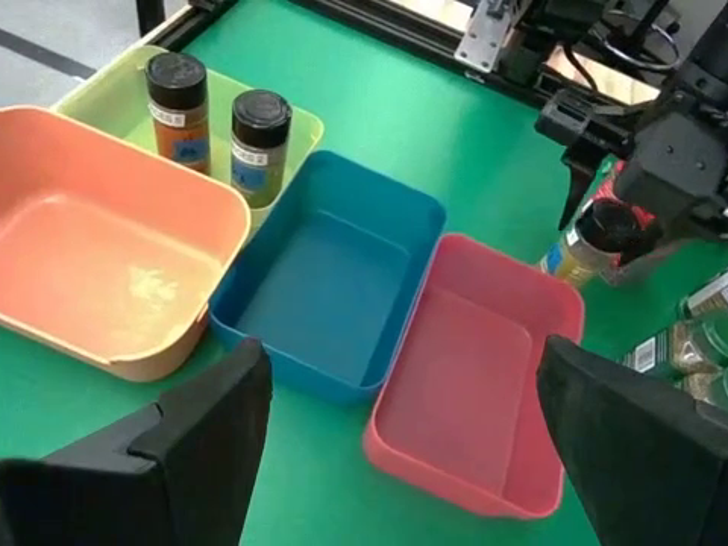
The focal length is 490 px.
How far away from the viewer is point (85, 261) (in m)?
0.380

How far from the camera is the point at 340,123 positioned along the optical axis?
0.544 meters

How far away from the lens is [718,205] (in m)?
0.295

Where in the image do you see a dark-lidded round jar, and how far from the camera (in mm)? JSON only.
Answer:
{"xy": [593, 241], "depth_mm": 409}

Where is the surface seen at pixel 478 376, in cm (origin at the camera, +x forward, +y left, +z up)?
(40.5, -9.4, -8.6)

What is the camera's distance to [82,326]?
1.155ft

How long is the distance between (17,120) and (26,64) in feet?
5.486

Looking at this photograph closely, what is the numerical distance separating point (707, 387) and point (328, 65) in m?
0.504

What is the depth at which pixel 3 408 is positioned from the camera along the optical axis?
31.3cm

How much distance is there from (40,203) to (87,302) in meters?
0.103

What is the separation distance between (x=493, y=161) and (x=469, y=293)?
20.7 centimetres

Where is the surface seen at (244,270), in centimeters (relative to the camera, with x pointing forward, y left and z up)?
(36.1, 8.8, 0.2)

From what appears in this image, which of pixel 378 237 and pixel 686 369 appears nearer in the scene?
pixel 686 369

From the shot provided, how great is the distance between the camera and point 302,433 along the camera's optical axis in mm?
351

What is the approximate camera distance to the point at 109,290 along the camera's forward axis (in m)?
0.372

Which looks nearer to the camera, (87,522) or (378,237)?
(87,522)

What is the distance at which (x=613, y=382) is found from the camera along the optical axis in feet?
0.264

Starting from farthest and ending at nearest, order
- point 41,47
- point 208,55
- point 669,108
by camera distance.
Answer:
1. point 41,47
2. point 208,55
3. point 669,108
